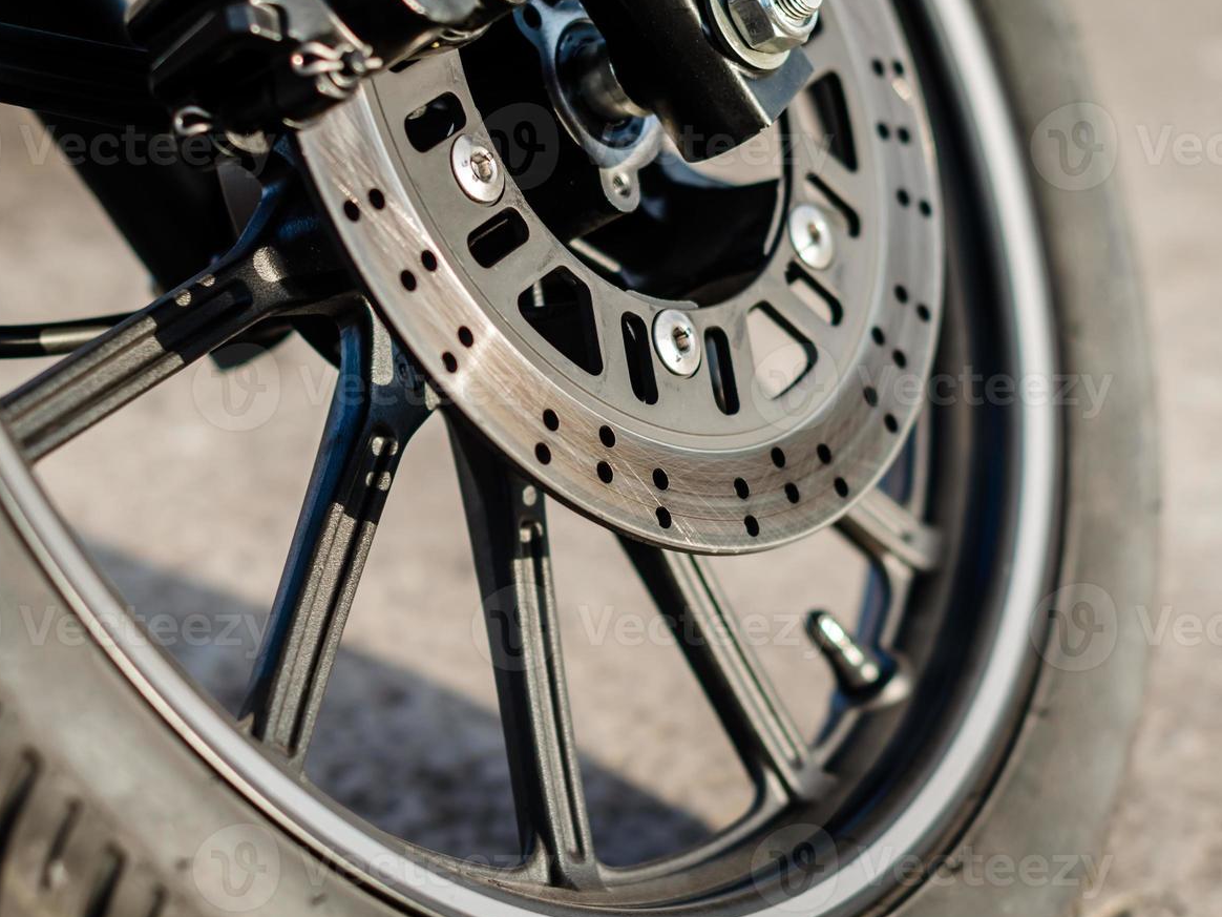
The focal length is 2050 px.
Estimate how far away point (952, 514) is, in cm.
98.8
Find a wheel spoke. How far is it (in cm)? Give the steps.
Location: (527, 660)
Opposite edges: (473, 433), (570, 887)
Size in the image = sqrt((570 - 473)^2 + (887 - 433)^2) = 464 px
True size ≈ 18.0 cm
Depth = focal length * true size / size in the image = 2050 * 18.0 / 464 = 79.5 cm
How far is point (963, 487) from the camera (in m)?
0.99
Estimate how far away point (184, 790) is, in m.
0.65
